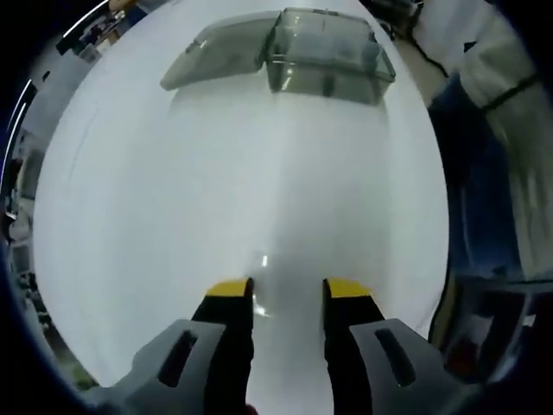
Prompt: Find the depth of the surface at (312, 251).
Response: In this image, the depth of the surface at (312, 251) is roughly 13.1 cm.

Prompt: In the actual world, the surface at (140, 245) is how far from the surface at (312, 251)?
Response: Between the surface at (140, 245) and the surface at (312, 251), the distance is 15.8 cm.

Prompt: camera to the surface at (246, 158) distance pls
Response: From where the picture was taken, the surface at (246, 158) is about 14.7 cm away.

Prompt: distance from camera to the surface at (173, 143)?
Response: Along the camera's viewing axis, the surface at (173, 143) is 15.2 cm out.

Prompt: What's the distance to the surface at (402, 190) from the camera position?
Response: The surface at (402, 190) has a depth from the camera of 14.0 cm.

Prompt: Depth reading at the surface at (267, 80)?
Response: In camera coordinates, the surface at (267, 80) has a depth of 16.7 cm.

